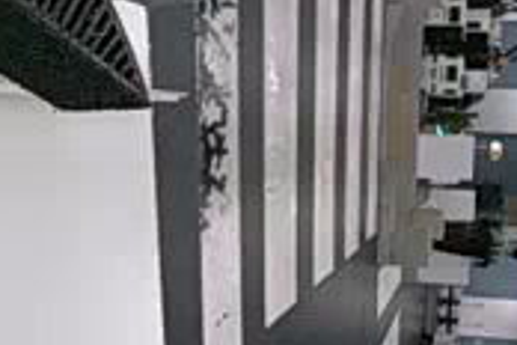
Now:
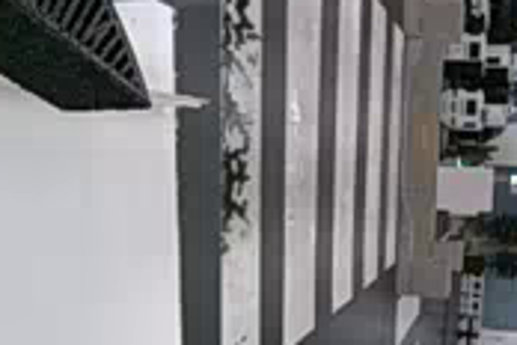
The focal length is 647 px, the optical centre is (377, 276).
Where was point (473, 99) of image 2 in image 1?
[454, 65]
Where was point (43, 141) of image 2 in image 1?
[9, 149]
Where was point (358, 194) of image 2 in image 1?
[338, 165]
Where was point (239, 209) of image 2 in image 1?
[218, 184]
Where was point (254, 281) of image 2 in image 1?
[234, 256]
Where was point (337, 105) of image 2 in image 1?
[316, 74]
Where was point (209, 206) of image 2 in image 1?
[188, 182]
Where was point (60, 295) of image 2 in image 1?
[35, 312]
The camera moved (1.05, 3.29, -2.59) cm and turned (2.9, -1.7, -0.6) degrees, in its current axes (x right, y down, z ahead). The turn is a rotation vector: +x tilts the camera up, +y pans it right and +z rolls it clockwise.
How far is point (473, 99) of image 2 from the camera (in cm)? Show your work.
Same point in image 1: (454, 65)
Lens distortion: small
With the camera's turn undone = (454, 65) rotated by (-2.9, 1.7, 0.6) degrees = (474, 101)
Disparity in y = 101 - 99 = 2 px, too small to triangulate
Estimated depth ~ 896.5 cm
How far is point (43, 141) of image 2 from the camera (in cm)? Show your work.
Same point in image 1: (9, 149)
Lens distortion: small
With the camera's turn undone = (9, 149) rotated by (-2.9, 1.7, 0.6) degrees = (38, 181)
Disparity in y = 181 - 141 = 40 px
Pixels from centre = 181 - 276 = -95 px
Depth = (focal length * move down - pixels from centre * move ahead) / disparity = (647 * 3.29 - (-95) * (-2.59)) / 40 = (2128.63 - 246.05) / 40 = 1882.58 / 40 = 47.1 cm
